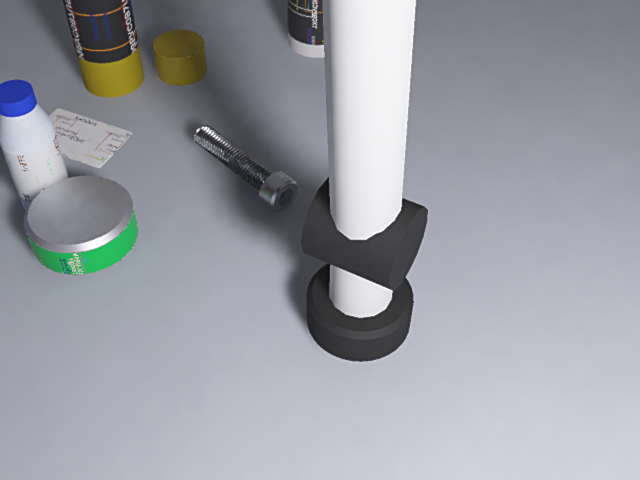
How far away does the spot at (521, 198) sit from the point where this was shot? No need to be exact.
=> 0.70 metres or so.
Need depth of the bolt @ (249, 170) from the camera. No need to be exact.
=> The camera is 0.69 metres from the bolt @ (249, 170).
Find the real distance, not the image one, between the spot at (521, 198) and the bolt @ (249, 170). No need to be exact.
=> About 0.24 metres.
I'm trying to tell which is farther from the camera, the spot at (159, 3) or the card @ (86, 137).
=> I think the spot at (159, 3).
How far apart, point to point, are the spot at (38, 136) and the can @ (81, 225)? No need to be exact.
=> Close to 0.08 metres.
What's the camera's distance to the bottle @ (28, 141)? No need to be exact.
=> Its depth is about 0.62 metres.
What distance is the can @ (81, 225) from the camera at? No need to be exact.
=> It's roughly 0.62 metres from the lens.
